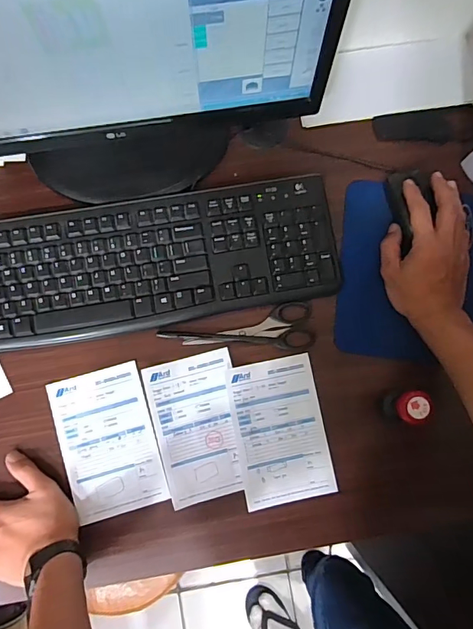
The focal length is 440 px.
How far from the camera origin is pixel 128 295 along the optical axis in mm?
512

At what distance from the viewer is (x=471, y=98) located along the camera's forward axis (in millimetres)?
589

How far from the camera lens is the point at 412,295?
0.50 m

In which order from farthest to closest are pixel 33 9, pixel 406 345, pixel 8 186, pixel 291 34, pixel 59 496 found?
pixel 8 186 > pixel 406 345 > pixel 59 496 > pixel 291 34 > pixel 33 9

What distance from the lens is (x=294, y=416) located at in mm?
514

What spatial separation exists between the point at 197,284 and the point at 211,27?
9.83 inches

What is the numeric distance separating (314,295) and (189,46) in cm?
28.0

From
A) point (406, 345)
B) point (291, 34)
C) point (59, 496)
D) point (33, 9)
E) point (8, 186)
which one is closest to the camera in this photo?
point (33, 9)

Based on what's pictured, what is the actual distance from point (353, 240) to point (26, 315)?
39.8 cm

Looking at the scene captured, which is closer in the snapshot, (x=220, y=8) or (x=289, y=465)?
(x=220, y=8)

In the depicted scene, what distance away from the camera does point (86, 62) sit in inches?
15.20

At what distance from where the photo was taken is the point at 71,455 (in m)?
0.50

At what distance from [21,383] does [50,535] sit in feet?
0.56

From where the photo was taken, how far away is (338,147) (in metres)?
0.57

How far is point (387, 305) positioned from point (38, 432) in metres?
0.44

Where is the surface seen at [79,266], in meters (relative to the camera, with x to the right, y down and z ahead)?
(-0.182, -0.055, 0.517)

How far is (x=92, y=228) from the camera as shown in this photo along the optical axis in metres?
0.52

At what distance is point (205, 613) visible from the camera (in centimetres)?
118.6

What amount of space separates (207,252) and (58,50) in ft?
0.78

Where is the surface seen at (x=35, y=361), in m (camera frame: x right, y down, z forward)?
(-0.232, 0.054, 0.512)

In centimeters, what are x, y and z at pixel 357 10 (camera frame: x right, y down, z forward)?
(13.6, -34.2, 50.9)

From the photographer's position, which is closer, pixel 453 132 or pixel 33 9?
pixel 33 9

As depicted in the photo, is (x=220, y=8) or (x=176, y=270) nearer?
(x=220, y=8)
